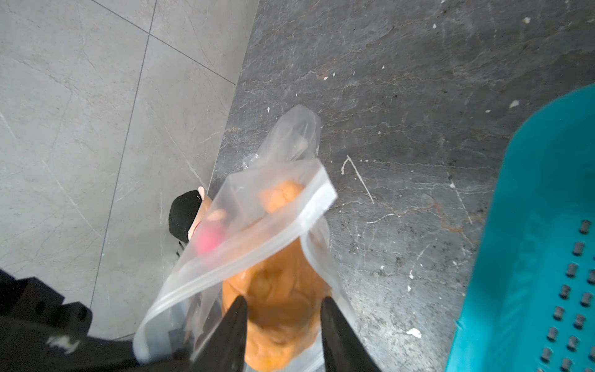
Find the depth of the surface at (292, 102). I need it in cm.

35.9 cm

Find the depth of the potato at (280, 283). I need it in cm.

9.1 cm

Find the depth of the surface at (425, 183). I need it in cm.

21.3 cm

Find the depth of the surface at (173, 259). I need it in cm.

61.8 cm

